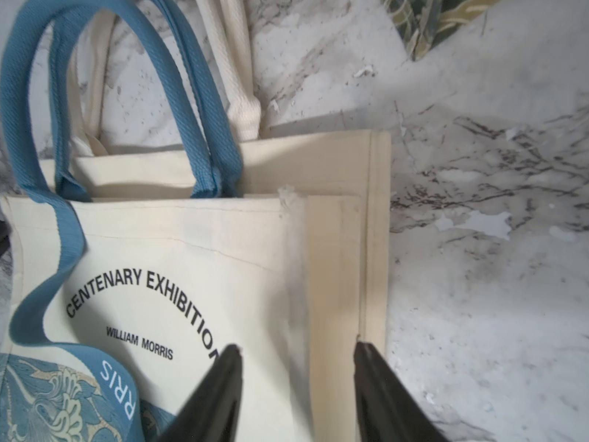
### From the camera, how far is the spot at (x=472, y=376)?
13.1 centimeters

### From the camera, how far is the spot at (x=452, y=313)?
13.4 centimeters

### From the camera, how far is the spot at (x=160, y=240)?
15.5 centimeters

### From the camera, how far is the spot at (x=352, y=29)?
14.9 centimeters

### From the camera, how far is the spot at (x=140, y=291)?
17.1 centimeters

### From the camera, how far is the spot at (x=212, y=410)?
6.4 centimeters

